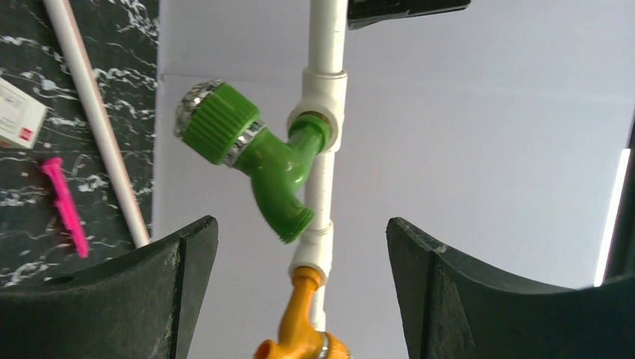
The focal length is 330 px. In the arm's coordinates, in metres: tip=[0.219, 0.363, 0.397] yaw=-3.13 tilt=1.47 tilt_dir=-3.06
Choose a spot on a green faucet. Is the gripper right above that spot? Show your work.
Green faucet: at (219, 127)
Spot straight below the gripper: (297, 220)
Gap right in the image ~ 0.027 m (measured parallel to the ground, though from here the point appears left of the landing spot)
Gap up in the image ~ 0.030 m
Image right, in the arm's axes = (cos(yaw), sin(yaw)) = (cos(-3.13), sin(-3.13)) = (-1.000, -0.012)
Image up, in the arm's axes = (-sin(yaw), cos(yaw)) = (0.012, -1.000)
Move = gap right * image right + gap up * image up = 0.027 * (-1.000, -0.012) + 0.030 * (0.012, -1.000) = (-0.027, -0.030) m
New position = tip + move = (0.219, 0.363) + (-0.027, -0.030) = (0.192, 0.333) m
Length of the move = sqrt((-0.027)**2 + (-0.030)**2) = 0.040 m
Lined up (within 0.02 m)? 0.040 >= 0.02, so no
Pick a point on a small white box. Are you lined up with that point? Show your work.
Small white box: at (22, 111)
Spot straight below the gripper: (297, 220)
Gap right in the image ~ 0.179 m (measured parallel to the ground, though from here the point appears left of the landing spot)
Gap up in the image ~ -0.081 m (measured parallel to the ground, though from here the point appears above the landing spot)
Image right, in the arm's axes = (cos(yaw), sin(yaw)) = (cos(-3.13), sin(-3.13)) = (-1.000, -0.012)
Image up, in the arm's axes = (-sin(yaw), cos(yaw)) = (0.012, -1.000)
Move = gap right * image right + gap up * image up = 0.179 * (-1.000, -0.012) + (-0.081) * (0.012, -1.000) = (-0.180, 0.079) m
New position = tip + move = (0.219, 0.363) + (-0.180, 0.079) = (0.039, 0.442) m
Length of the move = sqrt((-0.180)**2 + 0.079**2) = 0.197 m
Lined up (within 0.02 m)? 0.197 >= 0.02, so no
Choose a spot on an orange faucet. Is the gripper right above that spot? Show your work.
Orange faucet: at (305, 343)
Spot straight below the gripper: (297, 220)
Gap right in the image ~ -0.006 m (measured parallel to the ground, though from here the point appears right of the landing spot)
Gap up in the image ~ -0.151 m
Image right, in the arm's axes = (cos(yaw), sin(yaw)) = (cos(-3.13), sin(-3.13)) = (-1.000, -0.012)
Image up, in the arm's axes = (-sin(yaw), cos(yaw)) = (0.012, -1.000)
Move = gap right * image right + gap up * image up = -0.006 * (-1.000, -0.012) + (-0.151) * (0.012, -1.000) = (0.004, 0.151) m
New position = tip + move = (0.219, 0.363) + (0.004, 0.151) = (0.223, 0.514) m
Length of the move = sqrt(0.004**2 + 0.151**2) = 0.151 m
Lined up (within 0.02 m)? 0.151 >= 0.02, so no
